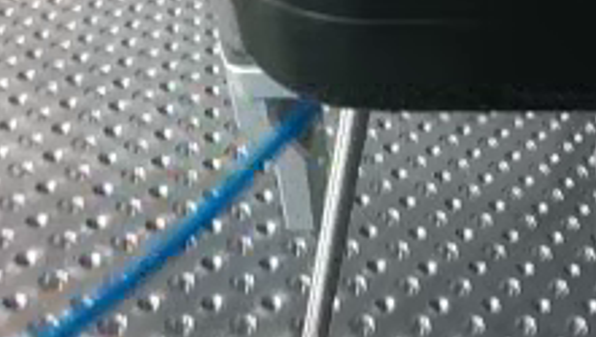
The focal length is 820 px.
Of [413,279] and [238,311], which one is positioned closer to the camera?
[238,311]

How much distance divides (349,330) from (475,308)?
0.161ft

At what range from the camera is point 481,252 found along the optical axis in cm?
31.7

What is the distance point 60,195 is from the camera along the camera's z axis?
0.317 m

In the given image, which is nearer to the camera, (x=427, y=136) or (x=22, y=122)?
(x=22, y=122)

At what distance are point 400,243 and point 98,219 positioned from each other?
112 millimetres

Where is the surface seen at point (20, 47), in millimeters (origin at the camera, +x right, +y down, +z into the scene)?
(-129, -57, 406)

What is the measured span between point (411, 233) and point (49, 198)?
0.447 feet

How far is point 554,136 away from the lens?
0.399 metres

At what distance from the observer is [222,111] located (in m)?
0.380

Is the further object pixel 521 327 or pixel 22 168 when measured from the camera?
pixel 22 168

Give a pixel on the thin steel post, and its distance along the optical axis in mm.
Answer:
(330, 241), 225 mm

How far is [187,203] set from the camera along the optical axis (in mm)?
322

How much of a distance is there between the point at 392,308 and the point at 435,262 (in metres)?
0.031

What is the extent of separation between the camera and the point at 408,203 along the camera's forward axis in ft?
1.122

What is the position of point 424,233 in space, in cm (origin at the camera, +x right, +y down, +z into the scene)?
(5.1, 2.6, 32.4)

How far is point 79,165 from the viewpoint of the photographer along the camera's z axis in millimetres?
333

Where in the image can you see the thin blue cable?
[95, 303]

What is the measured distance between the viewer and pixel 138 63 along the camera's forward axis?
0.405 m
